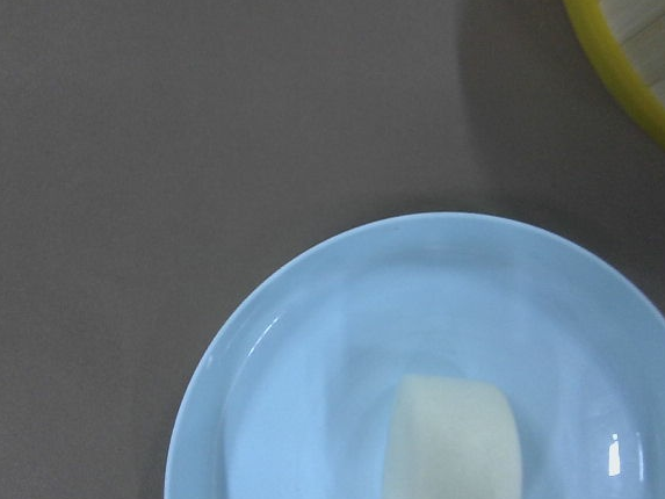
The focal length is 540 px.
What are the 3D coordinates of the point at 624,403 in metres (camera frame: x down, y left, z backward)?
(0.056, -0.106, -0.195)

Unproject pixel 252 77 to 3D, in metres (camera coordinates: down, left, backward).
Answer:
(-0.064, 0.030, -0.200)

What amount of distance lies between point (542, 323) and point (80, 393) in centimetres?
16.7

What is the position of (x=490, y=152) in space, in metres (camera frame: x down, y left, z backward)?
(-0.036, -0.059, -0.204)

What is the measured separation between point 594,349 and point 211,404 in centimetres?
13.7

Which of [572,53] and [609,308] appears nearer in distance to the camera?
[609,308]

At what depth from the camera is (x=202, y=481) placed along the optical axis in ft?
0.592

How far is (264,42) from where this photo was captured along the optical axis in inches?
7.93

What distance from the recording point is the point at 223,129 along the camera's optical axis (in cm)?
19.8

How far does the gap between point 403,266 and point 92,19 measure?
0.476 feet

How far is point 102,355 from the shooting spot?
19.1 centimetres

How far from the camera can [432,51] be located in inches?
8.08

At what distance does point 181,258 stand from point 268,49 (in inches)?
3.29

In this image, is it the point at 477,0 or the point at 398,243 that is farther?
the point at 477,0

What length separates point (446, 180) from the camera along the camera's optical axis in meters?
0.202

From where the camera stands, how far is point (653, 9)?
0.172 metres

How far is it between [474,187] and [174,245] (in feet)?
0.368

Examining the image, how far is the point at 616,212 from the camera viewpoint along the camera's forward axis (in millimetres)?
206

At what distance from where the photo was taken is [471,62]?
20.6 cm

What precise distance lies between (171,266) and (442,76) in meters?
0.123
